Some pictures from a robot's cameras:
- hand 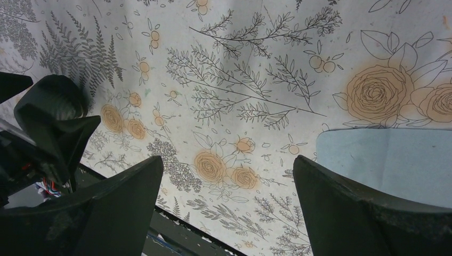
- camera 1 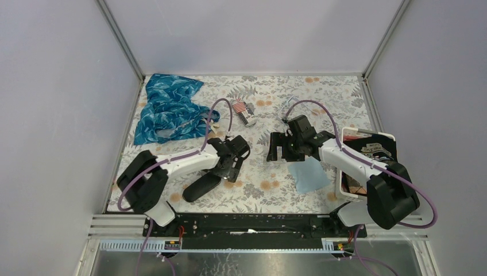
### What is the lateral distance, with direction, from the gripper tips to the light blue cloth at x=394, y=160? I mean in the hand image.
12.8 centimetres to the right

